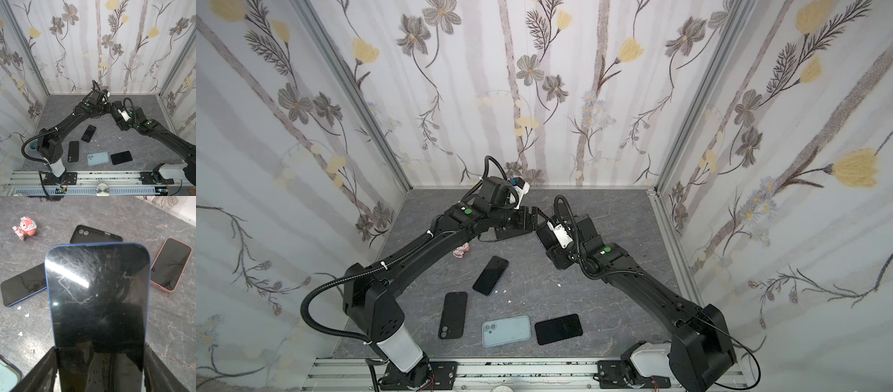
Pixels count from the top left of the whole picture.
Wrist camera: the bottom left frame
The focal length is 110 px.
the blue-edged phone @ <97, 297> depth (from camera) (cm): 7.7
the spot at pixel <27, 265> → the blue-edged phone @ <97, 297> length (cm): 32.4
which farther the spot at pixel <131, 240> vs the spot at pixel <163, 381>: spot at pixel <131, 240>
